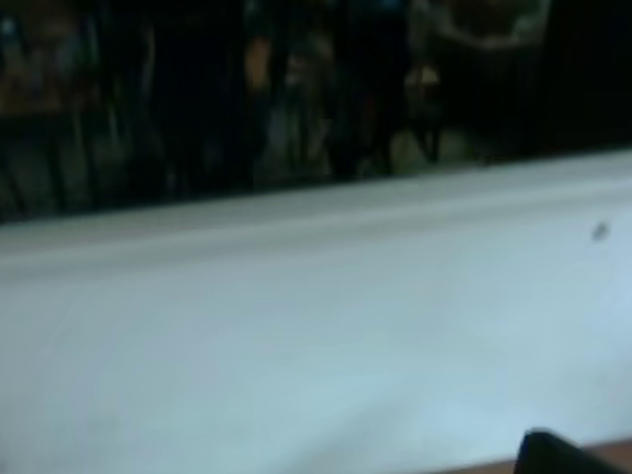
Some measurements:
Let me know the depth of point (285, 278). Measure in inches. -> Roughly 21.4 inches from the viewpoint.
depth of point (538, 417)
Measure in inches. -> I'd say 28.8 inches.
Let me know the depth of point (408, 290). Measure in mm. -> Depth: 587 millimetres.
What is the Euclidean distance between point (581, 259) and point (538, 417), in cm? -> Around 23.1 centimetres.
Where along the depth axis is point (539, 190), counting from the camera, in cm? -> I'd say 57.7 centimetres.
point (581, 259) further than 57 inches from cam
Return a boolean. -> False
